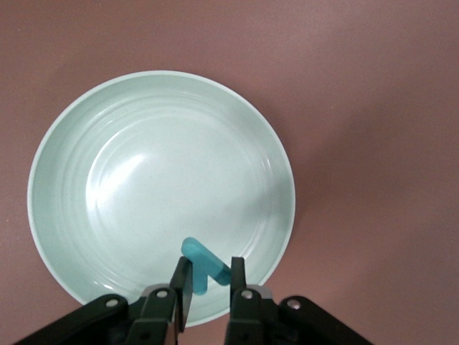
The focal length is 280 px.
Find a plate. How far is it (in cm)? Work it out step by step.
Position in the image: (160, 158)
Edge pixels: (27, 202), (289, 165)
Size in the image = sqrt((289 - 27)^2 + (202 - 165)^2) = 265 px
Physical size: about 19.4 cm
Depth = focal length * physical size / size in the image = 280 * 19.4 / 265 = 20.5 cm
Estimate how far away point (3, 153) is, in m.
0.218
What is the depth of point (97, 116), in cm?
20.5
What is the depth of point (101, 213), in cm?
22.3
